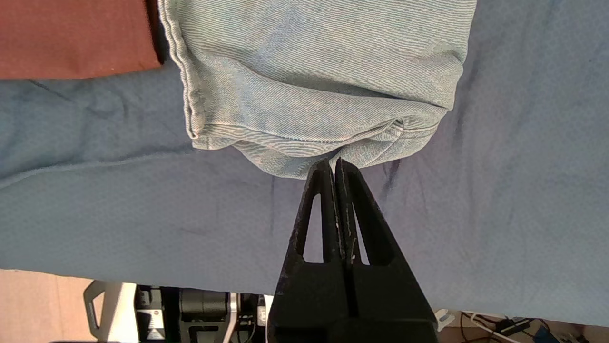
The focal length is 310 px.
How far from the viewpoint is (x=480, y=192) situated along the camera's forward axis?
35.7 cm

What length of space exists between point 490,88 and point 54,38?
0.415 meters

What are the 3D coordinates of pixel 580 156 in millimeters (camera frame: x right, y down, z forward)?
(321, -20, 351)

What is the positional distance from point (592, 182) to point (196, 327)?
928 millimetres

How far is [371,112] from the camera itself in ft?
0.765

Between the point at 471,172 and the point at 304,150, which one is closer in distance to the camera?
the point at 304,150

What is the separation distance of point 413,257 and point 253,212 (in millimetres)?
205

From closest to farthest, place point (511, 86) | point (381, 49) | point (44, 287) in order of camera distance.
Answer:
point (381, 49), point (511, 86), point (44, 287)

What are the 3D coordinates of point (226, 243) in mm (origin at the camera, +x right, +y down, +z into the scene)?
(-93, 81, 360)

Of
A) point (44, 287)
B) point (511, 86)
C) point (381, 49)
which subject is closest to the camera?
point (381, 49)

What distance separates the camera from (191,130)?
0.800 feet

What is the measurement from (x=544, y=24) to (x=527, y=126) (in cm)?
10.3

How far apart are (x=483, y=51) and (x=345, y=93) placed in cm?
17.3

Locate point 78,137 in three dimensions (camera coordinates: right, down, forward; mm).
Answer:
(-230, -37, 306)

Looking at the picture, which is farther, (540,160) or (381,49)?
(540,160)

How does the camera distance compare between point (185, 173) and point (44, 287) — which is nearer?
point (185, 173)

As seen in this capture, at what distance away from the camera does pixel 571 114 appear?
333mm

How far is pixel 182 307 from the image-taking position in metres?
0.857

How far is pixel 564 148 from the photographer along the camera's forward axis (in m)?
0.347

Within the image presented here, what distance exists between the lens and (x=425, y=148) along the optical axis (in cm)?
33.2

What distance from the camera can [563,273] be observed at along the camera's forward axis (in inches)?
16.25

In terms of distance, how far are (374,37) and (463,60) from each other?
0.088 meters

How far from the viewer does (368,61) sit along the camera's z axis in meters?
0.230
